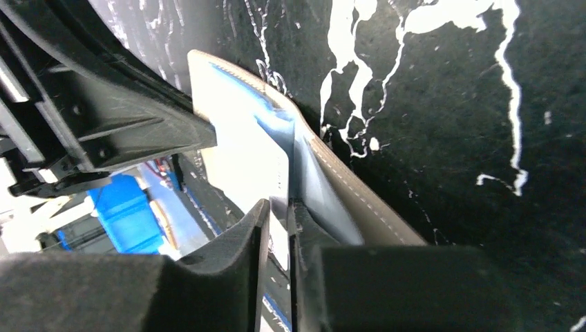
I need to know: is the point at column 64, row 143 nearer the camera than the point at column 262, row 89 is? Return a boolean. false
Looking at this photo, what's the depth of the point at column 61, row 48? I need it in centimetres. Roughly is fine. It's about 15 centimeters away.
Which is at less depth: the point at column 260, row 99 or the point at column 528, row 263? The point at column 528, row 263 sits closer.
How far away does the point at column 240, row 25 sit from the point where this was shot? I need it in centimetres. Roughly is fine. About 14 centimeters.
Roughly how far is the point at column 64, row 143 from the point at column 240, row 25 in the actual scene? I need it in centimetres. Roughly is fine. That's roughly 13 centimeters.
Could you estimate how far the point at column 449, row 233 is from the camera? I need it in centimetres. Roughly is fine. Its depth is about 9 centimeters.
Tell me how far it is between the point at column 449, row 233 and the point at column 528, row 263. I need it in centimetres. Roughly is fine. Best guess: 2 centimeters.
